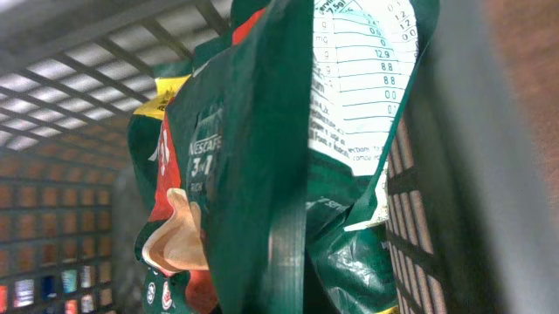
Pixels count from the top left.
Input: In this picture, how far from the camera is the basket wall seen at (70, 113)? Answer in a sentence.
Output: I'd say 0.273m.
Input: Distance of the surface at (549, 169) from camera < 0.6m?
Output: Yes.
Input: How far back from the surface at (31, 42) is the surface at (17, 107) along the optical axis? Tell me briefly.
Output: Close to 0.064m.
